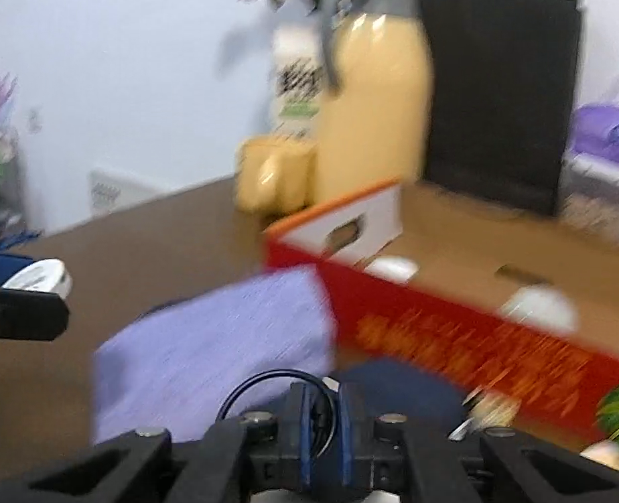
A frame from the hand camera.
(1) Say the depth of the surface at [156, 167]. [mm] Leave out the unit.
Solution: 1198
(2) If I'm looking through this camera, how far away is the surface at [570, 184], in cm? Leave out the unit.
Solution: 56.3
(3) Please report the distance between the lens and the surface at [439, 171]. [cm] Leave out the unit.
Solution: 67.7
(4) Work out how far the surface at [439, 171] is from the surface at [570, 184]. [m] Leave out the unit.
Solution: 0.186
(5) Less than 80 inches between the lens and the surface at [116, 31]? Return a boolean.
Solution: true
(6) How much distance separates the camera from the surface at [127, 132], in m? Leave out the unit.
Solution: 1.229
